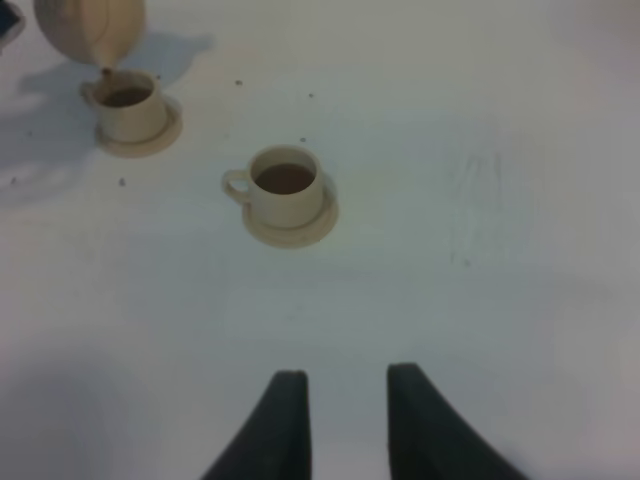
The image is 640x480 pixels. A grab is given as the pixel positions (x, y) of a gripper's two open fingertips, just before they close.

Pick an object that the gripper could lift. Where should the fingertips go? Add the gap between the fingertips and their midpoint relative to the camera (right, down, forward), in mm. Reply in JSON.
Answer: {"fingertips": [[233, 208], [340, 198]], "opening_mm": 83, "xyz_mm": [-23, -31, 466]}

